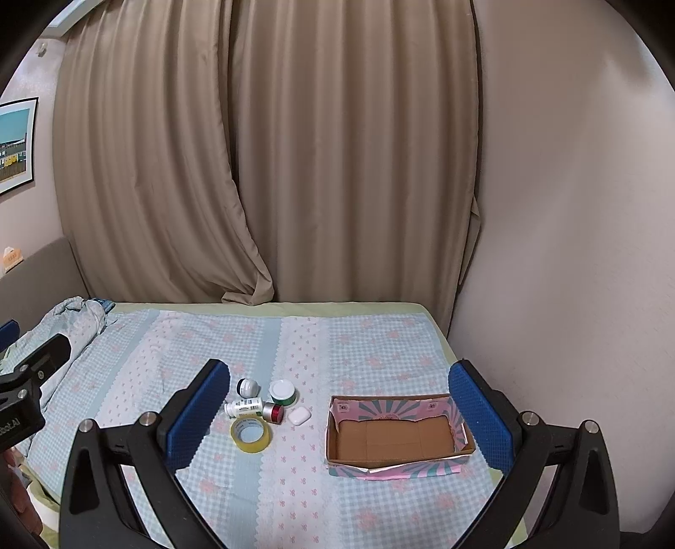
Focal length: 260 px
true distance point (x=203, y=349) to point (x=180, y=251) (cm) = 47.7
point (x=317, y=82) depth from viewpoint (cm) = 70.1
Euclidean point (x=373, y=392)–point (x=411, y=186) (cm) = 75.4
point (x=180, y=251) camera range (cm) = 99.3
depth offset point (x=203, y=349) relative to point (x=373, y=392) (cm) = 12.4
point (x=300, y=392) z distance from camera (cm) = 69.0
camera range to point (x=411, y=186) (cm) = 92.1
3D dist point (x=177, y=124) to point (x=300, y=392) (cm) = 107.2
